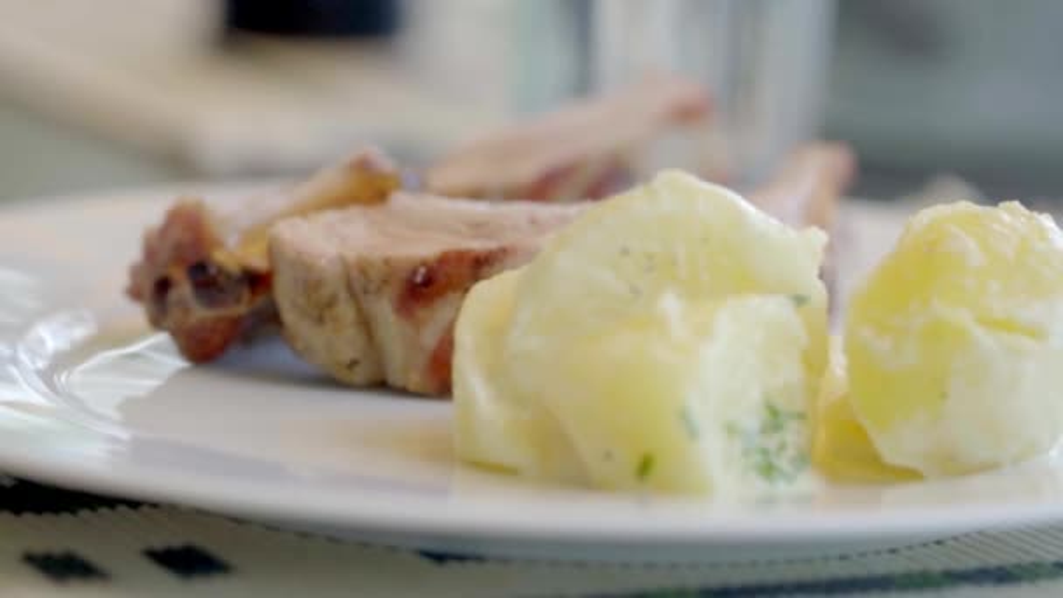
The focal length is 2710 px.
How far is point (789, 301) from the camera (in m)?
0.44
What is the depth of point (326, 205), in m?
0.58
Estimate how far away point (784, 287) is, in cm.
44.5
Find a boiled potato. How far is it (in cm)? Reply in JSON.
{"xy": [651, 347], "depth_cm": 42.8}
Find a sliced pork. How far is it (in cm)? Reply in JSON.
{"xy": [396, 280], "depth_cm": 52.0}
